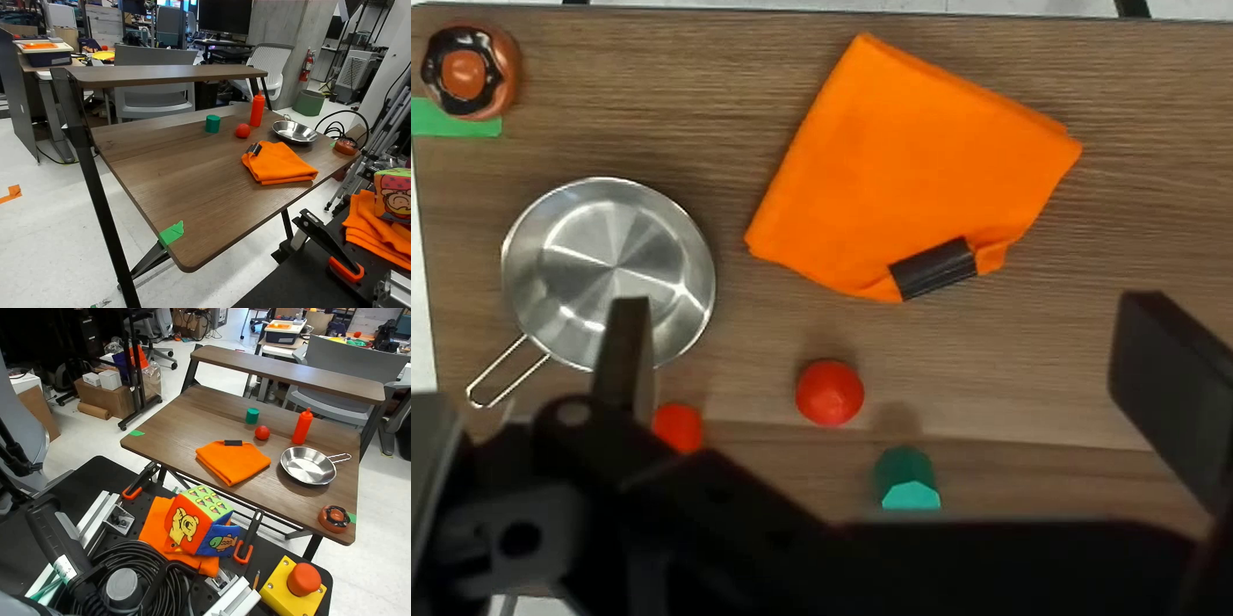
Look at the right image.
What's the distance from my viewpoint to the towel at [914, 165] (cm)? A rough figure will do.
53 centimeters

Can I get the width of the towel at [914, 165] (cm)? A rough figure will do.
16 centimeters

